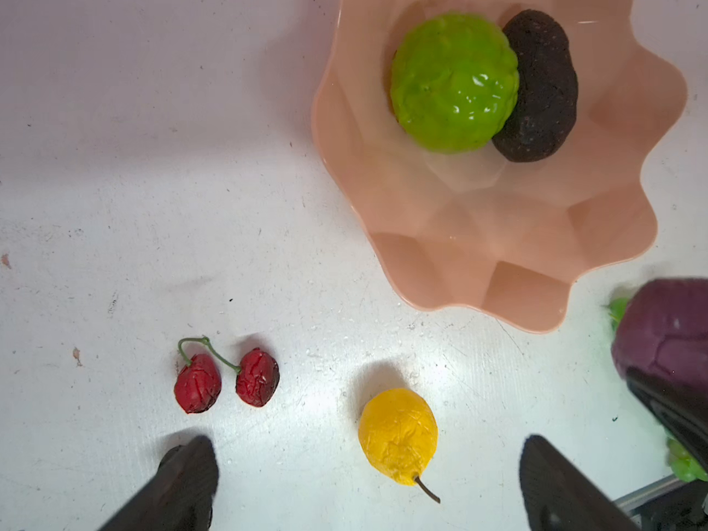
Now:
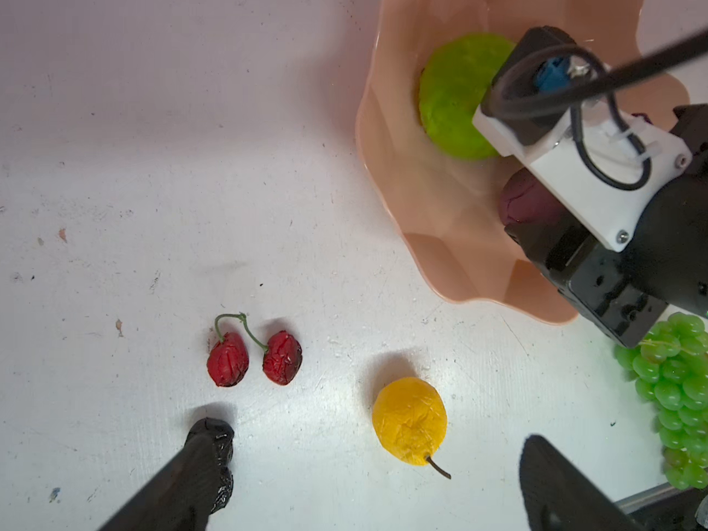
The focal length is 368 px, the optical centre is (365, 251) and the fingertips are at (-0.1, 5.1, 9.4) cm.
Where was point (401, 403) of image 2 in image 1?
[387, 418]
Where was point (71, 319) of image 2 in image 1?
[22, 350]
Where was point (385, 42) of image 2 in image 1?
[348, 20]
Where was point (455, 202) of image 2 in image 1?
[433, 198]
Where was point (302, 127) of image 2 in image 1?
[265, 125]
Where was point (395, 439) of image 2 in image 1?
[382, 457]
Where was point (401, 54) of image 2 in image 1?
[369, 35]
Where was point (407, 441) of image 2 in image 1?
[394, 460]
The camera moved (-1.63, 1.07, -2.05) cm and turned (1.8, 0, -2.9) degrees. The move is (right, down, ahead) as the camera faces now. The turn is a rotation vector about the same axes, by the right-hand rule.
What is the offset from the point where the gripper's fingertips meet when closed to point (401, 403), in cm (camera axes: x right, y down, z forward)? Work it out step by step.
Same point in image 1: (387, 418)
Lens distortion: small
With the camera's turn undone = (387, 418) rotated by (-1.8, 0, 2.9) degrees = (378, 433)
Parallax in y = 433 - 403 = 30 px
Pixels from centre = 433 - 251 = 182 px
Depth = (focal length * move down - pixels from centre * move ahead) / parallax = (368 * 1.07 - 182 * (-2.05)) / 30 = (393.76 - (-373.1)) / 30 = 766.86 / 30 = 25.6 cm
Right of the camera ~ 2.5 cm
Down from the camera ~ 9.9 cm
Offset = (right, down, depth) - fingertips = (2.5, 9.9, 25.6) - (-0.1, 5.1, 9.4) = (2.6, 4.8, 16.2) cm
If I closed now, would that point be between the fingertips? no
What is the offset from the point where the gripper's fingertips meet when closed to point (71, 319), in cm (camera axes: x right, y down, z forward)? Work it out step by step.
Same point in image 1: (22, 350)
Lens distortion: small
With the camera's turn undone = (22, 350) rotated by (-1.8, 0, 2.9) degrees = (14, 345)
Parallax in x = 14 - 71 = -57 px
Pixels from centre = 14 - 365 = -351 px
Depth = (focal length * move right - pixels from centre * move ahead) / parallax = (368 * (-1.63) - (-351) * (-2.05)) / (-57) = (-599.84 - 719.55) / (-57) = -1319.39 / (-57) = 23.1 cm
Right of the camera ~ -18.5 cm
Down from the camera ~ 4.0 cm
Offset = (right, down, depth) - fingertips = (-18.5, 4.0, 23.1) - (-0.1, 5.1, 9.4) = (-18.4, -1.1, 13.7) cm
If I closed now, would that point be between the fingertips? no
